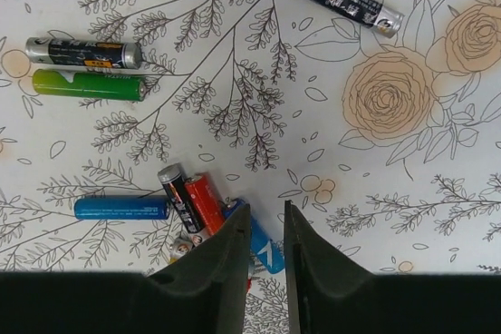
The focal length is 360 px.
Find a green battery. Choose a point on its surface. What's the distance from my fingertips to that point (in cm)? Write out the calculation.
Where the fingertips would meet: pixel (267, 212), depth ≈ 14.9 cm
Green battery: pixel (55, 83), depth ≈ 14.1 cm
Forward = object depth - fingertip depth = 14.1 - 14.9 = -0.8 cm
Right of the fingertips ≈ -8.4 cm
Down from the fingertips ≈ -5.2 cm
Straight-line distance = √(forward² + right² + down²) = √((-0.8)² + (-8.4)² + (-5.2)²) = 9.9 cm
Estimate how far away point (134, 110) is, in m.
0.155
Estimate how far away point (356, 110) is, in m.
0.154
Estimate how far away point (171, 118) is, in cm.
15.6
